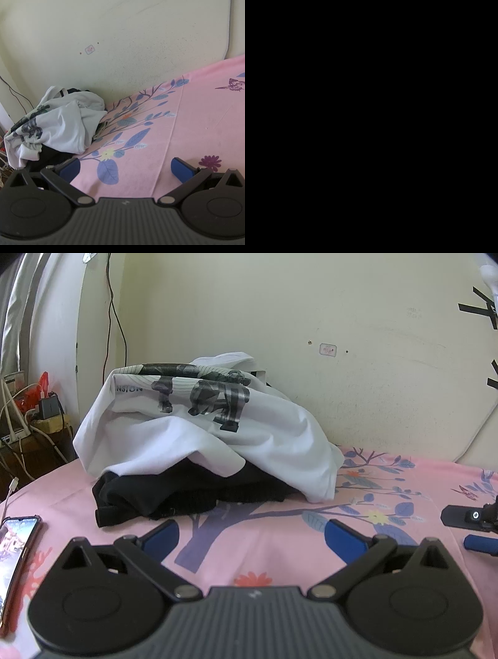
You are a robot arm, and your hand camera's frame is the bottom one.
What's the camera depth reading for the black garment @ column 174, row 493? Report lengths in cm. Roughly 22.8 centimeters
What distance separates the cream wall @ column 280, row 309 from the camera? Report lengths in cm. Roughly 40.4 centimeters
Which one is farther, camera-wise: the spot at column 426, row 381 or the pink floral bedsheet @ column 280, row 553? The spot at column 426, row 381
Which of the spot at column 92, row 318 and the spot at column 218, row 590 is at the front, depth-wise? The spot at column 218, row 590
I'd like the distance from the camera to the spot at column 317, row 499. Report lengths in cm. Roughly 27.0 centimeters
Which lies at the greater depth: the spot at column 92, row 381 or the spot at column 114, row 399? The spot at column 92, row 381
